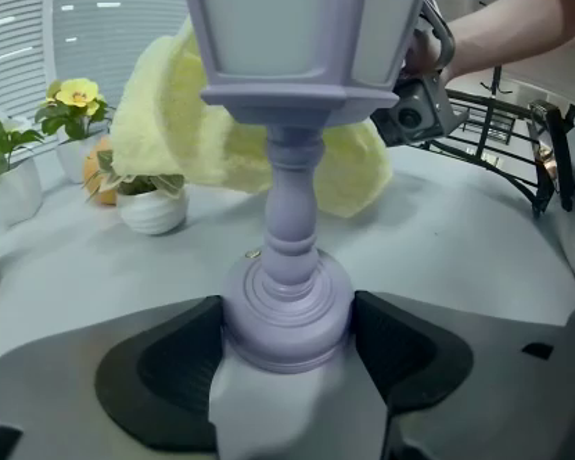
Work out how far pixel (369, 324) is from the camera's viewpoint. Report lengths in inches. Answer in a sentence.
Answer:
It's roughly 3.3 inches from the lens.
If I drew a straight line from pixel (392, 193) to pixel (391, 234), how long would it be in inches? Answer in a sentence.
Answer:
I get 3.2 inches.
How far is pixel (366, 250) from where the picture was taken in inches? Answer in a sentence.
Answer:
The depth is 6.2 inches.
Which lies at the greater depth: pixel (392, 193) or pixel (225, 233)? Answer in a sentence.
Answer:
I'd go with pixel (392, 193).
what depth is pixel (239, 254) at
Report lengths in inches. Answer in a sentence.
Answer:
Pixel (239, 254) sits about 6.1 inches away.
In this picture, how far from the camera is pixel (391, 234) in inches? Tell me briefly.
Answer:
Close to 6.7 inches.
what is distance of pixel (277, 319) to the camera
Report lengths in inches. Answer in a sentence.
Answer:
That's 3.6 inches.
